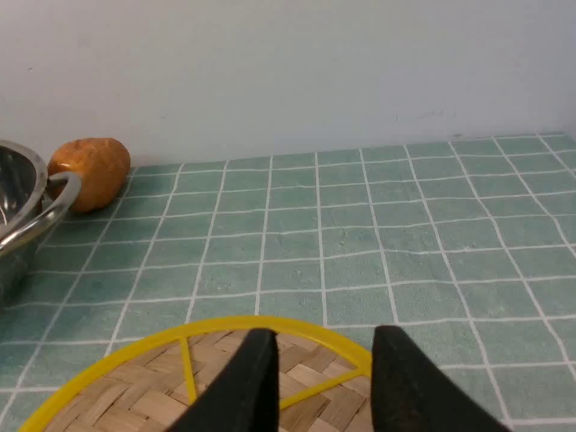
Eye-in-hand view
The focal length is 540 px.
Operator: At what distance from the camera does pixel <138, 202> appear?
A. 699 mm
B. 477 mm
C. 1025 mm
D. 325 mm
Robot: B
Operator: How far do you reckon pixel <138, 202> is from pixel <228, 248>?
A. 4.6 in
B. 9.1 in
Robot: A
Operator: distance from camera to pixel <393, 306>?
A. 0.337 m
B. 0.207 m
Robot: A
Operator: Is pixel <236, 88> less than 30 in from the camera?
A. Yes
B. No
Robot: A
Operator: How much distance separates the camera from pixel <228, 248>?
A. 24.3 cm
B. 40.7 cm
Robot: B
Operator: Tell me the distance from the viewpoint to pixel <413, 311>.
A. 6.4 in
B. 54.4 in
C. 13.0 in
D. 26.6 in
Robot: C
